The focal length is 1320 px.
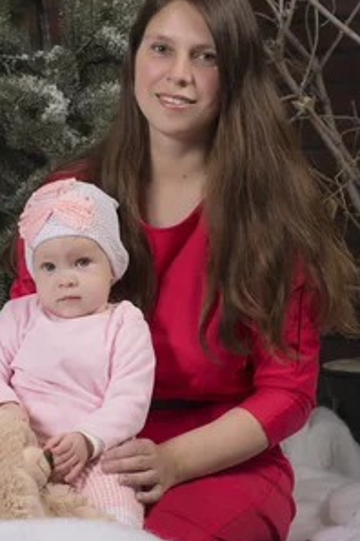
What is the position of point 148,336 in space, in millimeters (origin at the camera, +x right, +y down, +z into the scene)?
(-55, 112, 2289)

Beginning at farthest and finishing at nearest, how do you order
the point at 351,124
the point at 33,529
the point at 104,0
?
the point at 351,124 → the point at 104,0 → the point at 33,529

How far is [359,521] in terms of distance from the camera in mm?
2910

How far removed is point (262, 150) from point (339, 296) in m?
0.32

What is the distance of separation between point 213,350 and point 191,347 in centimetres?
4

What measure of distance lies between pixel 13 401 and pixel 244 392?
0.58 meters

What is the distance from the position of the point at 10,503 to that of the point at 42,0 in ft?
6.41

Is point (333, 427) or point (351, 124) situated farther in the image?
point (351, 124)

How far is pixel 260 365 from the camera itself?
257 centimetres

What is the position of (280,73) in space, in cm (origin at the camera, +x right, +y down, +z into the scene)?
(31, -61, 407)

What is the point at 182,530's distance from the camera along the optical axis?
2.35 meters

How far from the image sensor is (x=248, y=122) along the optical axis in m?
2.55

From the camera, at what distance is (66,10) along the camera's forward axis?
3.47 metres

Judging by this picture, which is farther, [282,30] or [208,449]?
[282,30]

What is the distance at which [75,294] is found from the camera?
226 cm

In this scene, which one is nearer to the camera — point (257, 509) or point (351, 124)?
point (257, 509)

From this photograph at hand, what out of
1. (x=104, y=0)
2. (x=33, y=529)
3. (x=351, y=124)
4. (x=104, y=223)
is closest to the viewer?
(x=33, y=529)

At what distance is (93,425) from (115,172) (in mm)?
643

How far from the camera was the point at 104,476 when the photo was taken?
2.20 meters

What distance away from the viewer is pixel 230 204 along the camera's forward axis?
254cm

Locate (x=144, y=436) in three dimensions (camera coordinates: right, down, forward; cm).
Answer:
(-7, 32, 261)

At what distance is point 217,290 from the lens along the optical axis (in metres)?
2.54

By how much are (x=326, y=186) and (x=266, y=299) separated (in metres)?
1.73
